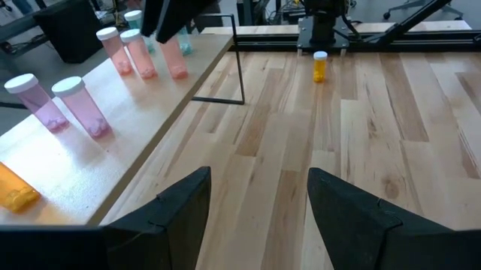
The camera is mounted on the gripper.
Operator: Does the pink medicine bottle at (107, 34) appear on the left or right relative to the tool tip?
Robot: left
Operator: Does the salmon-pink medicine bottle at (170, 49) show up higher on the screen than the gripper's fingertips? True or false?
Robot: true
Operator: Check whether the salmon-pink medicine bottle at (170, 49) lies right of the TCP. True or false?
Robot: false
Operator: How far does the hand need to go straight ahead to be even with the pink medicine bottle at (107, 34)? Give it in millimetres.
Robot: 252 mm
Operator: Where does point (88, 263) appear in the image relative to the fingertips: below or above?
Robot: below
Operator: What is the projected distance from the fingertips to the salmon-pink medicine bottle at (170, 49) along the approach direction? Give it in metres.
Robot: 0.229 m
